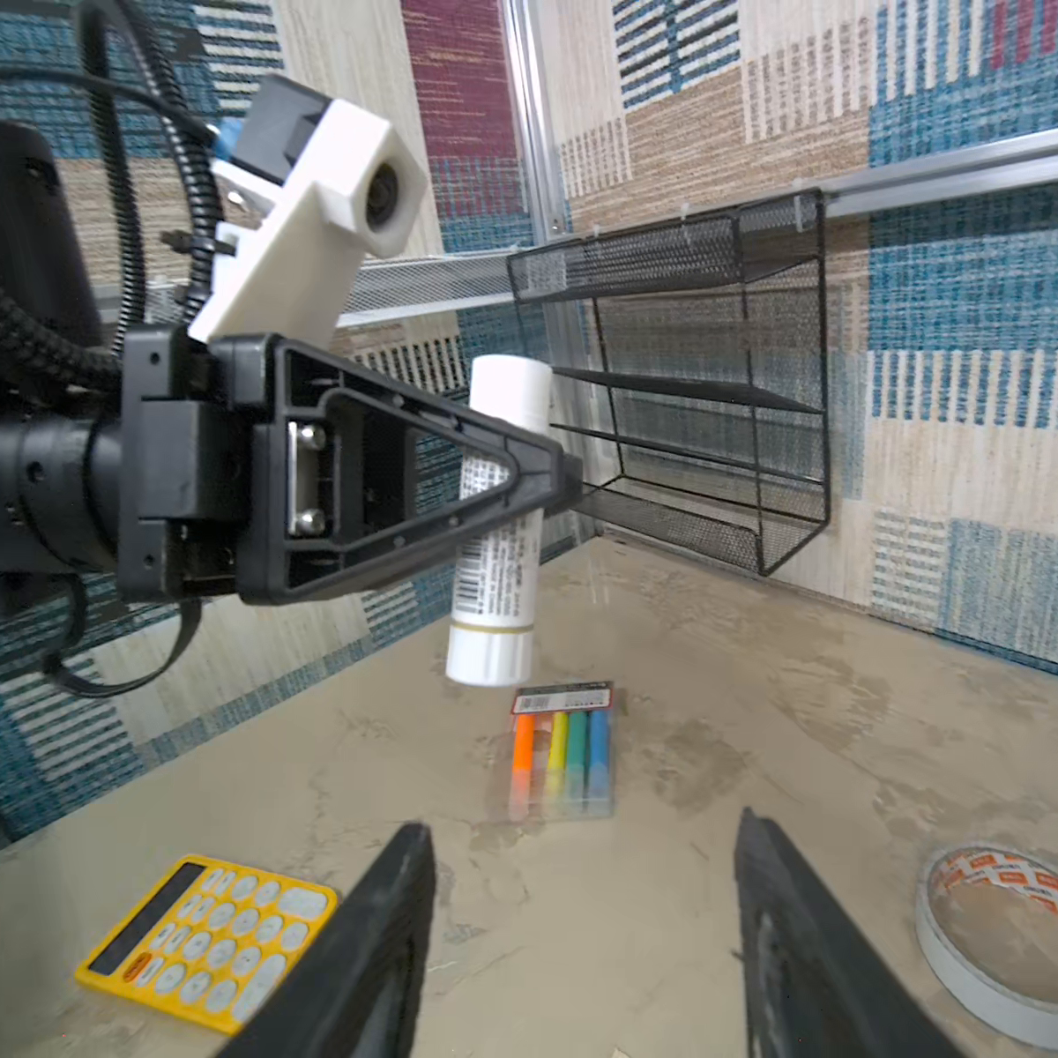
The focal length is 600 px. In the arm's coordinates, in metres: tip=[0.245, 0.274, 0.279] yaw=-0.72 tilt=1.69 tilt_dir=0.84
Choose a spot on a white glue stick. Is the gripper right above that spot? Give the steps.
White glue stick: at (494, 604)
Going straight down, the gripper lands: below the picture
Offset right in the picture ≈ -0.025 m
Offset up in the picture ≈ 0.080 m
Picture right, in the arm's axes = (cos(yaw), sin(yaw)) = (cos(-0.72), sin(-0.72)) = (0.752, -0.659)
Picture up, in the arm's axes = (-sin(yaw), cos(yaw)) = (0.659, 0.752)
Move = offset right × picture right + offset up × picture up = -0.025 × (0.752, -0.659) + 0.080 × (0.659, 0.752) = (0.034, 0.077) m
Target = tip + move = (0.245, 0.274) + (0.034, 0.077) = (0.279, 0.351) m
Distance to move = √(0.034² + 0.077²) = 0.084 m
Lined up (within 0.02 m)? 0.084 ≥ 0.02, so no
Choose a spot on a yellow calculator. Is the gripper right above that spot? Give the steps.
Yellow calculator: at (212, 938)
Going straight down, the gripper lands: below the picture
Offset right in the picture ≈ -0.272 m
Offset up in the picture ≈ 0.202 m
Picture right, in the arm's axes = (cos(yaw), sin(yaw)) = (cos(-0.72), sin(-0.72)) = (0.752, -0.659)
Picture up, in the arm's axes = (-sin(yaw), cos(yaw)) = (0.659, 0.752)
Move = offset right × picture right + offset up × picture up = -0.272 × (0.752, -0.659) + 0.202 × (0.659, 0.752) = (-0.071, 0.331) m
Target = tip + move = (0.245, 0.274) + (-0.071, 0.331) = (0.174, 0.605) m
Distance to move = √((-0.071)² + 0.331²) = 0.339 m
Lined up (within 0.02 m)? 0.339 ≥ 0.02, so no
